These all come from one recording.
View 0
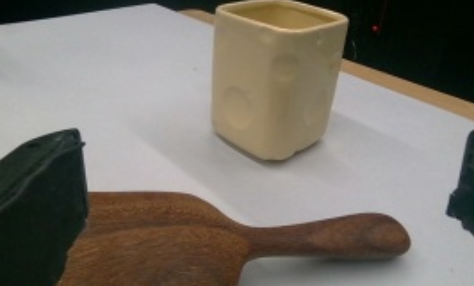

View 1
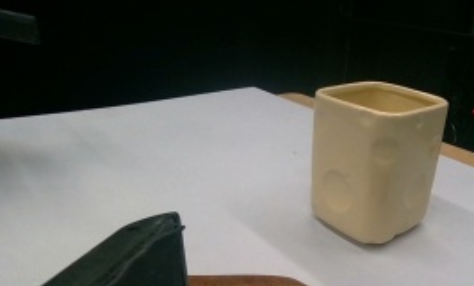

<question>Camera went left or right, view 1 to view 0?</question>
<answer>Right.</answer>
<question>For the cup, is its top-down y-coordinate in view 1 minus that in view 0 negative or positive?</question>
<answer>Positive.</answer>
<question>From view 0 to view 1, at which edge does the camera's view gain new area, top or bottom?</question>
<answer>Top.</answer>
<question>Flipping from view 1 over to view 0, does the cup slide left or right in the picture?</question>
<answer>Left.</answer>
